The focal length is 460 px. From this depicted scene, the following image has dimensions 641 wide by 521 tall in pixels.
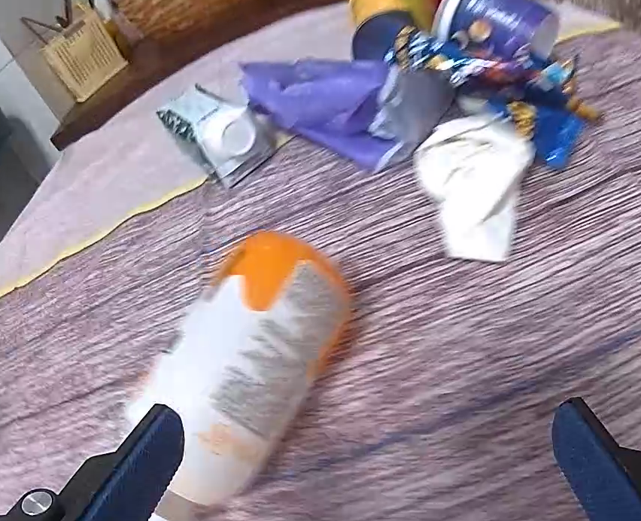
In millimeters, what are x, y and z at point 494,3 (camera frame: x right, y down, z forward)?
(106, -165, 247)

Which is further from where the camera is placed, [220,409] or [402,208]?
[402,208]

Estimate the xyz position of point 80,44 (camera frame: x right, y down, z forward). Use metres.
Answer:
(-0.505, -0.443, 0.789)

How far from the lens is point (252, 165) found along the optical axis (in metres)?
0.34

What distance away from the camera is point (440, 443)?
6.52 inches

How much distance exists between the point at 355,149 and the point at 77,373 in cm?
23.6

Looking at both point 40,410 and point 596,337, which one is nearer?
point 596,337

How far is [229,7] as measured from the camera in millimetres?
686

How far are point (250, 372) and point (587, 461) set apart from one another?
0.402 feet

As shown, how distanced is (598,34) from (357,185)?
25.0cm

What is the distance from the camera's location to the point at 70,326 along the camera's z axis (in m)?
0.32

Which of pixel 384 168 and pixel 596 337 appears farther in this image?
pixel 384 168

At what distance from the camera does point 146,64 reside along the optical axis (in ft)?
2.53

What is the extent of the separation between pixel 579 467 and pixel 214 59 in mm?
595

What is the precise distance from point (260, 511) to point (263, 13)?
696 mm

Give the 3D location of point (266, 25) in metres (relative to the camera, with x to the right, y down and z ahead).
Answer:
(-0.087, -0.346, 0.623)

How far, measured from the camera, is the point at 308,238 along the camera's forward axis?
27.0cm

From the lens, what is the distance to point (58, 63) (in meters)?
0.78

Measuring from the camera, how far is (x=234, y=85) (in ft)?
1.52

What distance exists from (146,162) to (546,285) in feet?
1.24

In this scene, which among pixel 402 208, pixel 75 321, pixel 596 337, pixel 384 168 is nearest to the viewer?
pixel 596 337

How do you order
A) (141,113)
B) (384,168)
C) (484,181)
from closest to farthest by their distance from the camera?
(484,181) → (384,168) → (141,113)

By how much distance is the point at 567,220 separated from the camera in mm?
204
